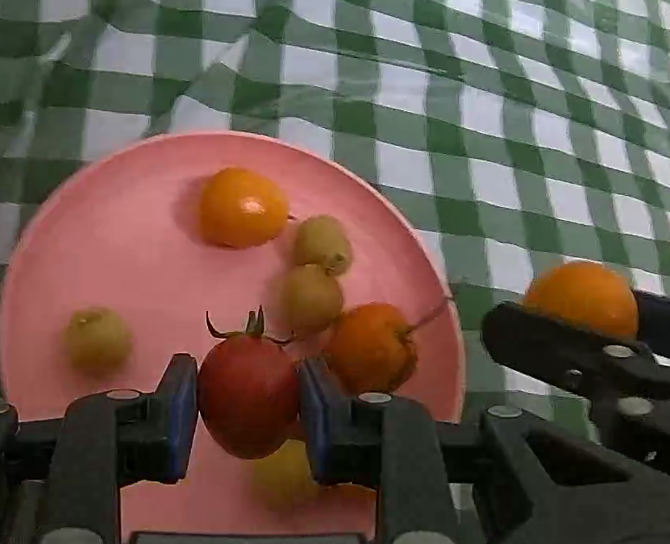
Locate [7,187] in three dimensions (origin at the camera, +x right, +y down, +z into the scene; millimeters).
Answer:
(-153, -38, 249)

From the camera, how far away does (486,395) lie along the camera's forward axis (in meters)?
0.292

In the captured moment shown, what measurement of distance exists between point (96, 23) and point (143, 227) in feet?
0.433

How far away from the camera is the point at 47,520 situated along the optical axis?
62mm

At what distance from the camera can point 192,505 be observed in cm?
21.7

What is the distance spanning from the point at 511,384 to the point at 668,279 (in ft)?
0.580

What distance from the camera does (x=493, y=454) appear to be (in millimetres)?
90

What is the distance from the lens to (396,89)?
1.199 ft

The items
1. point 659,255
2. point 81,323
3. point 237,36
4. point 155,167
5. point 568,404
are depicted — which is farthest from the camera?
point 659,255

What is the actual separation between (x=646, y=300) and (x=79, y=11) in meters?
0.322

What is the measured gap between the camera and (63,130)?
0.273 m

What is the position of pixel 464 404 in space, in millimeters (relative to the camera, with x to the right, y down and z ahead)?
(65, 65, 286)

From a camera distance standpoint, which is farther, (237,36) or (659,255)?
(659,255)

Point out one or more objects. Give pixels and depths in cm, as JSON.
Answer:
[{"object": "stem", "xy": [430, 315], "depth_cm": 28.1}, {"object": "pink plate", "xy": [106, 267], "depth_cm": 24.6}, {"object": "red tomato", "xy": [249, 392], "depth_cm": 13.1}]

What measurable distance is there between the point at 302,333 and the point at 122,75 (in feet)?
0.563

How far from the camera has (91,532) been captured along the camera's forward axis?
0.061m

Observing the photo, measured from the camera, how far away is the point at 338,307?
0.871 feet

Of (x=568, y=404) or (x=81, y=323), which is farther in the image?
(x=568, y=404)
